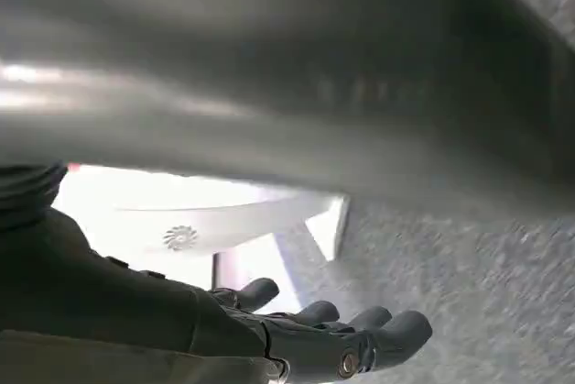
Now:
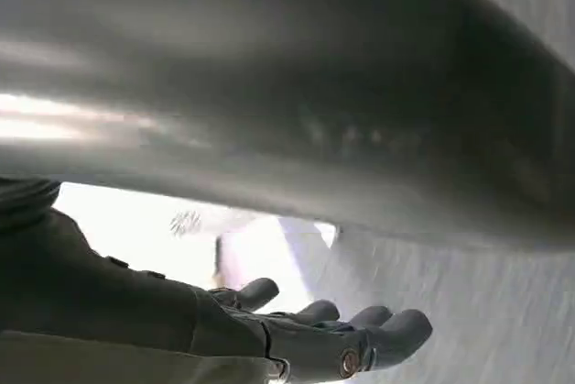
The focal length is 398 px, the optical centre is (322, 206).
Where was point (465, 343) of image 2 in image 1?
[471, 363]
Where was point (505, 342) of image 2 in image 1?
[514, 362]
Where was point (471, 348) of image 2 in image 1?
[477, 369]
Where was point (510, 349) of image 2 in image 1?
[519, 370]
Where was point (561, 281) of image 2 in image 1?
[573, 296]
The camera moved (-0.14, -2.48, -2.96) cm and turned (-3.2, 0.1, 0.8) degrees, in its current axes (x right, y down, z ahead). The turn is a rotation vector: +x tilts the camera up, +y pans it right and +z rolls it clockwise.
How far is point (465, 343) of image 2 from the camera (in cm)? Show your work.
Same point in image 1: (471, 363)
Lens distortion: small
Without the rotation = (471, 363) rotated by (3.2, -0.1, -0.8) degrees = (469, 336)
Parallax in y = 336 - 343 = -7 px, too small to triangulate
Depth by eye ≈ 90.0 cm
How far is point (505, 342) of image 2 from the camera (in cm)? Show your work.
Same point in image 1: (514, 362)
Lens distortion: small
Without the rotation = (514, 362) rotated by (3.2, -0.1, -0.8) degrees = (511, 334)
Parallax in y = 334 - 342 = -8 px, too small to triangulate
Depth by eye ≈ 79.6 cm
